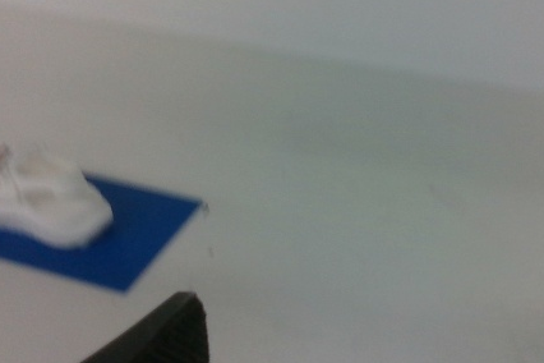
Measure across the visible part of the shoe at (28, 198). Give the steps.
Physical span ≈ 6.2 cm
Opposite edges: (18, 234), (42, 151)
Span in the image = √((42 − 18)² + (234 − 151)²) = 86 px
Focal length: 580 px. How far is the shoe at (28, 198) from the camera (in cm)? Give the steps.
Distance from the camera = focal length × physical span / span in the image = 580 × 6.2 / 86 = 41.8 cm
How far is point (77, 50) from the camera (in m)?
0.621
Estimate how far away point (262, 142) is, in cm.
51.5
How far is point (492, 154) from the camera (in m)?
0.529
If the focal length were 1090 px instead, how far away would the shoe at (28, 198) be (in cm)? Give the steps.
Distance from the camera = focal length × physical span / span in the image = 1090 × 6.2 / 86 = 78.6 cm
